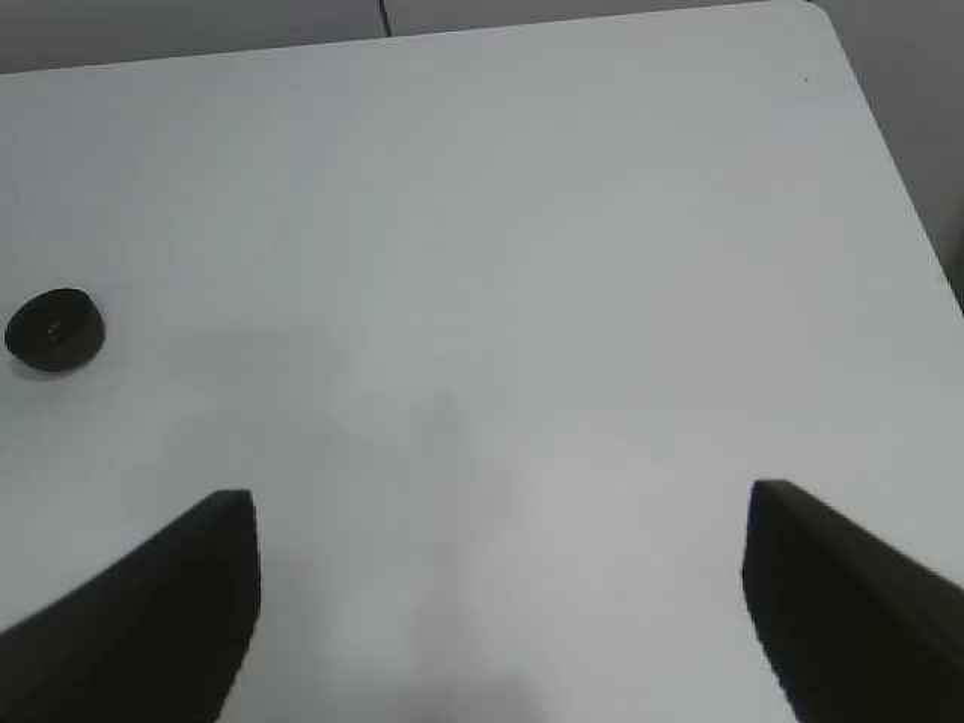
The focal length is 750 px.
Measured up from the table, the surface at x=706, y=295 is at 0.0cm.
